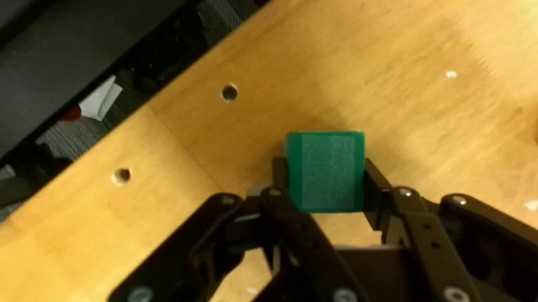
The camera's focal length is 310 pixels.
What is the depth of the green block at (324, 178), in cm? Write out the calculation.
Real size ~ 3.9 cm
Endpoints: (324, 132), (324, 212)
Size in the image = 212 - 132 = 80 px
Depth = focal length * real size / size in the image = 310 * 3.9 / 80 = 15.1 cm
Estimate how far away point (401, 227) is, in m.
0.101
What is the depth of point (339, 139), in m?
0.151
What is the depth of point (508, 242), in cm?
9.8
